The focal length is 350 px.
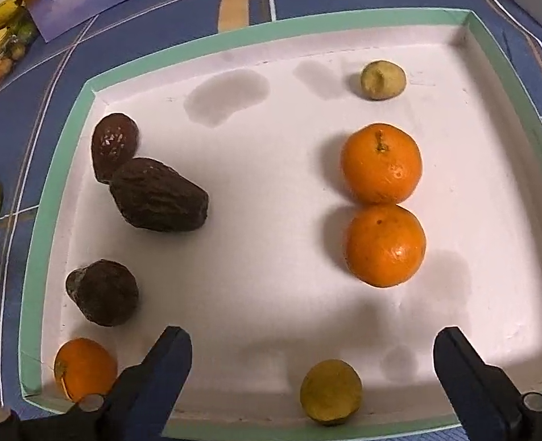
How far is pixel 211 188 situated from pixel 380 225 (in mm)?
100

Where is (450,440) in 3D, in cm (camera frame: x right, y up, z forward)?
(7.6, -9.6, 11.5)

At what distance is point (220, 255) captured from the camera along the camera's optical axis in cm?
17.6

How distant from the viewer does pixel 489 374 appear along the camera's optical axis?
71 millimetres

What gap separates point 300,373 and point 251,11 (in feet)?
0.878

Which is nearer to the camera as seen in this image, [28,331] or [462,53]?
[28,331]

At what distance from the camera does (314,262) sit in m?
0.163

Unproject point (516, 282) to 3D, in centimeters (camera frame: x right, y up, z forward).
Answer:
(11.5, -2.9, 13.4)

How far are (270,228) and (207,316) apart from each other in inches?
2.13

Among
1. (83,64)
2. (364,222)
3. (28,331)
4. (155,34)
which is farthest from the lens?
(83,64)

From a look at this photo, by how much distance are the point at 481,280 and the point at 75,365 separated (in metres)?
0.200

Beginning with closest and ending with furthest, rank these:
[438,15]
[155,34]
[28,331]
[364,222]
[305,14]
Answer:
1. [364,222]
2. [28,331]
3. [438,15]
4. [305,14]
5. [155,34]

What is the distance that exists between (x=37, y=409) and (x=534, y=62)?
0.417m

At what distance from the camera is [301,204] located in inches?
6.97

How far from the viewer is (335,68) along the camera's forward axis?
0.212 meters

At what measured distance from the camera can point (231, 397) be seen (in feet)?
0.482

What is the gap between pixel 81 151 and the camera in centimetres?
22.9

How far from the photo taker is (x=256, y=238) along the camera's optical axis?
17.5 cm

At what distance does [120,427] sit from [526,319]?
16.5 cm

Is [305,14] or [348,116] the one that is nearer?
[348,116]

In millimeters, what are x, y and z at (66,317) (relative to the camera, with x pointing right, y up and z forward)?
(-131, -58, 187)

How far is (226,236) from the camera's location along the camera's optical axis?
18.0 centimetres

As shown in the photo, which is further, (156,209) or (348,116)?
(348,116)
